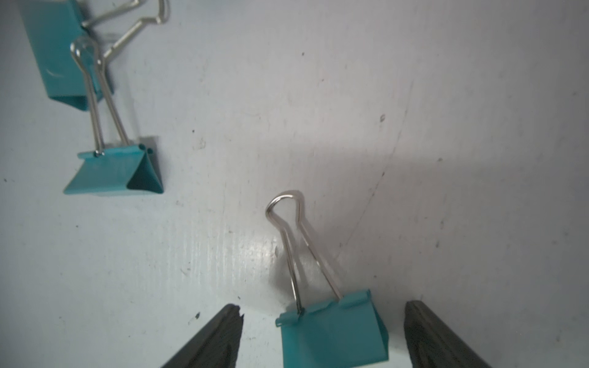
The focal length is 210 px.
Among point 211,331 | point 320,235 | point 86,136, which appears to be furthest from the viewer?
point 86,136

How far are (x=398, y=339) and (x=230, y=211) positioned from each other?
0.095 metres

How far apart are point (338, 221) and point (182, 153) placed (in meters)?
0.087

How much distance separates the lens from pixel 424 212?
84 mm

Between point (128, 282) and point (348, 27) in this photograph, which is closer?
point (348, 27)

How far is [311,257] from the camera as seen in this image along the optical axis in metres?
0.097

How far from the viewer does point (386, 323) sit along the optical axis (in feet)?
0.296

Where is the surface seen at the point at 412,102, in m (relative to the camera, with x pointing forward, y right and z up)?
(0.080, 0.042, 0.032)

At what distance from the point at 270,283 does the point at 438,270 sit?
0.248ft

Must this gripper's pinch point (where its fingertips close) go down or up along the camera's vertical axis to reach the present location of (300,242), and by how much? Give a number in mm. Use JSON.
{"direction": "up", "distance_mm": 28}

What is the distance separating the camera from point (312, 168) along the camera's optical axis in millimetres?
93

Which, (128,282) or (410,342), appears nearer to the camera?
(410,342)

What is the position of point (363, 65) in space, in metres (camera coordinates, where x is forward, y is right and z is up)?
(0.082, 0.023, 0.047)

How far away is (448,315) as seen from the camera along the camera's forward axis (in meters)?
0.084

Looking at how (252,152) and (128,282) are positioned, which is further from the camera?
(128,282)

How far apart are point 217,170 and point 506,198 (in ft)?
0.406

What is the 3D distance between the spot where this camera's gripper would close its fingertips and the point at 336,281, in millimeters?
15

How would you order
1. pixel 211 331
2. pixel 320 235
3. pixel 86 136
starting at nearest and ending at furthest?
pixel 211 331 < pixel 320 235 < pixel 86 136

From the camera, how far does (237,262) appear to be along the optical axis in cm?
10.8

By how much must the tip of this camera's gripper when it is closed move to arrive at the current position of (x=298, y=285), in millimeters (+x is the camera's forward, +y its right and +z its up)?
(5, -8, 8)

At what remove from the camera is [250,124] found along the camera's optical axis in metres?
0.097

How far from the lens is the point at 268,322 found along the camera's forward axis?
108 millimetres

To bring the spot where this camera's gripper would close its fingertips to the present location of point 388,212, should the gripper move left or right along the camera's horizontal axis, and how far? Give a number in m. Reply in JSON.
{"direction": "right", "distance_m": 0.030}

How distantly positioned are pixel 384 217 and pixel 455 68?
5.8 centimetres

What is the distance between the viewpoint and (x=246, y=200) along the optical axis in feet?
0.336

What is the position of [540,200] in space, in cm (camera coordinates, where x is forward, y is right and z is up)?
(7.5, 8.6, -0.3)

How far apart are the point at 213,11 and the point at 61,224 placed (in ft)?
0.549
